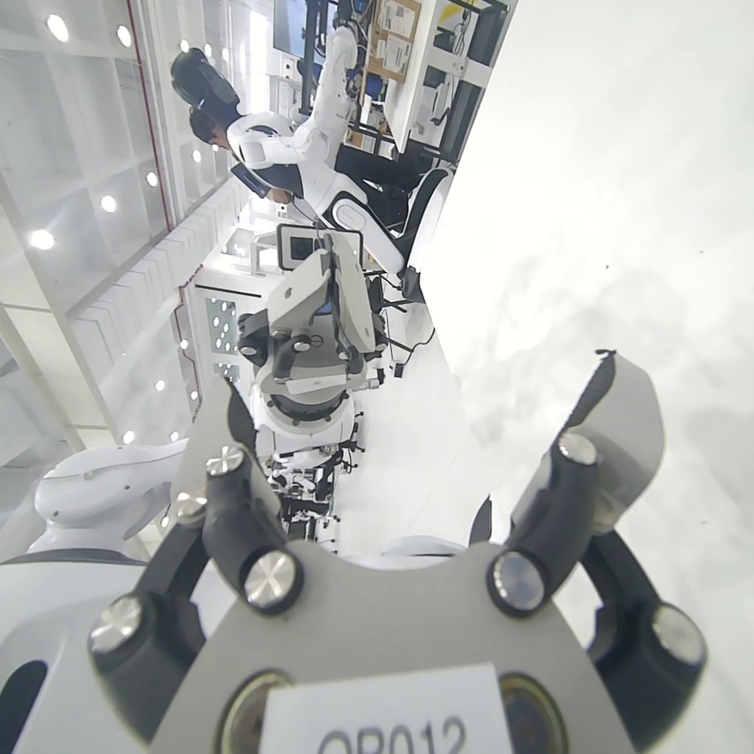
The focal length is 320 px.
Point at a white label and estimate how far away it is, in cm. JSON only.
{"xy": [430, 710], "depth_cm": 4.2}
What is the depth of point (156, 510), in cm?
46.0
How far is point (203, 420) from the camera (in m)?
0.09
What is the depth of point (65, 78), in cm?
274.5
